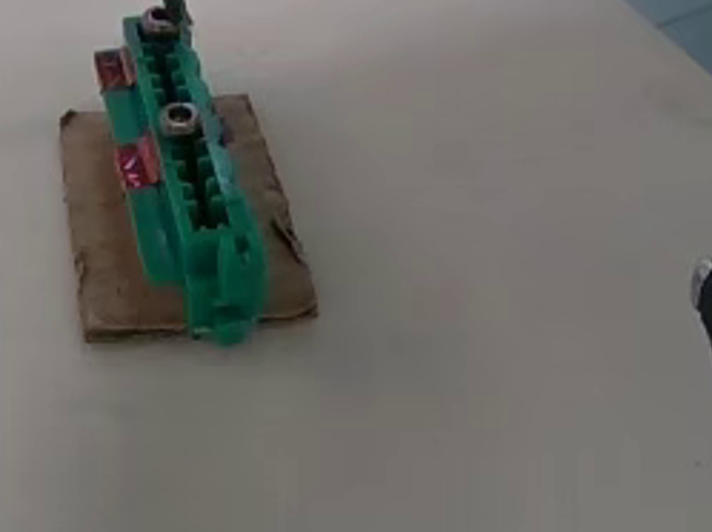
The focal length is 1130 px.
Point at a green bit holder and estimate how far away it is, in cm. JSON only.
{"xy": [193, 215], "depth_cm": 13.1}
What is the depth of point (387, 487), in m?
0.123
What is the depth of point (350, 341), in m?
0.136
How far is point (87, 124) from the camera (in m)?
0.159
